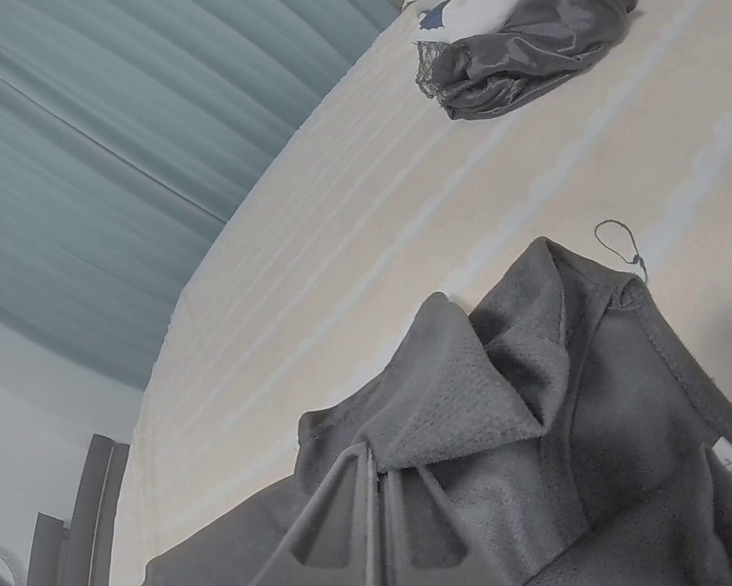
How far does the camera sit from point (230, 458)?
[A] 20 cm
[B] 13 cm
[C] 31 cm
[C] 31 cm
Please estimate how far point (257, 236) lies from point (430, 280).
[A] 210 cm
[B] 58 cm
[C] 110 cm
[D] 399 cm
[B] 58 cm
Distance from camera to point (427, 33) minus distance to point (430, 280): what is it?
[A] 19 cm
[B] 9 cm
[B] 9 cm
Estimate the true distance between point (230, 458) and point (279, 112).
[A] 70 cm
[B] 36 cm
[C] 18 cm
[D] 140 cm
[D] 140 cm
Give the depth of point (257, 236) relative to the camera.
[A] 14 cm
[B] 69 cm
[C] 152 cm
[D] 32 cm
[B] 69 cm
